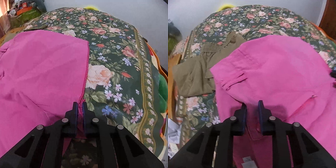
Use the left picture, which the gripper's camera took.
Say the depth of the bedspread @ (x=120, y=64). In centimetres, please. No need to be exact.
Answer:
About 16 centimetres.
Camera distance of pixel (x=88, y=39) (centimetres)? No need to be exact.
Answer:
About 23 centimetres.
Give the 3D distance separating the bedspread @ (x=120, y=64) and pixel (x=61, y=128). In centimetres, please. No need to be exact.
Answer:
About 16 centimetres.
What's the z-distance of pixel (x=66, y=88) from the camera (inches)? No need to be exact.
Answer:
About 5 inches.
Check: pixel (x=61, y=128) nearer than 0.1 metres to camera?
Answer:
Yes.
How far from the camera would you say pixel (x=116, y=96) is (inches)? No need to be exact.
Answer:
About 5 inches.
